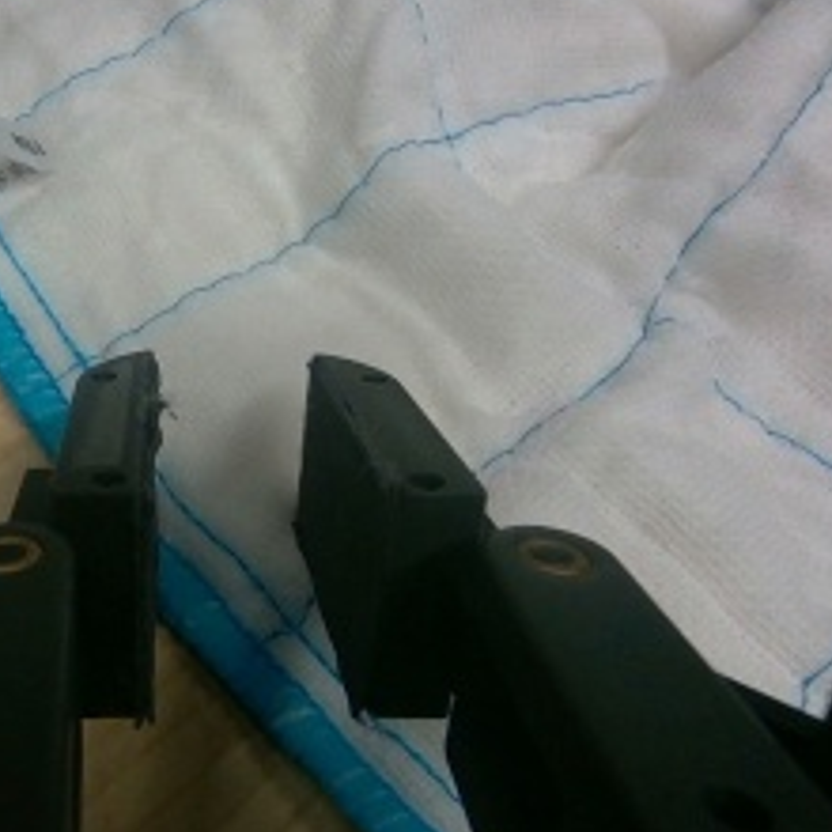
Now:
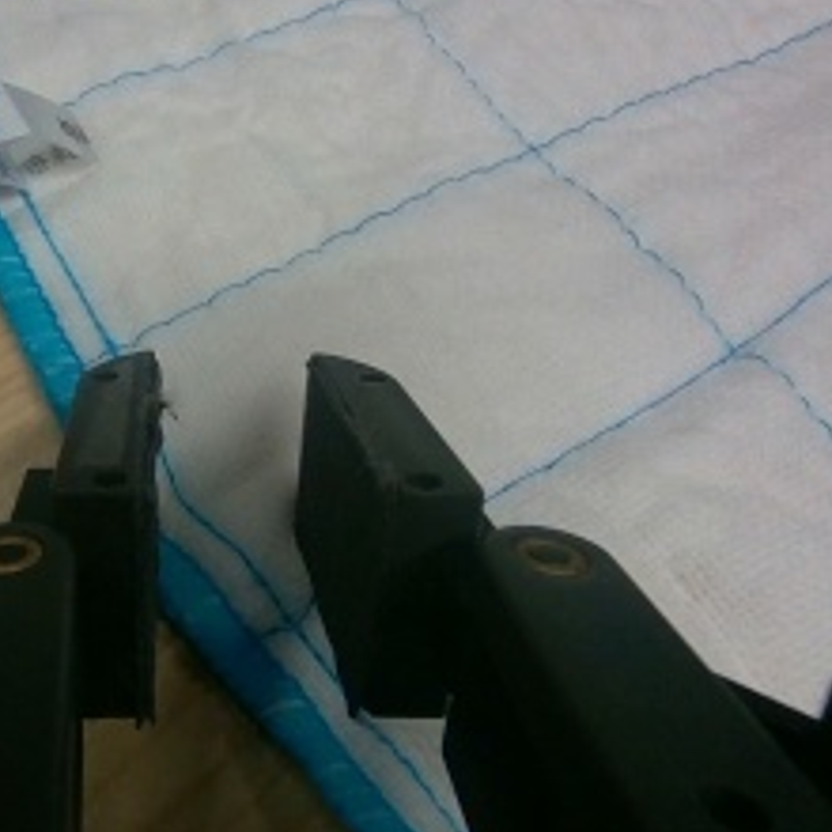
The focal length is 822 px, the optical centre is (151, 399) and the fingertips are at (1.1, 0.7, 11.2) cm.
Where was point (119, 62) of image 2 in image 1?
[66, 63]
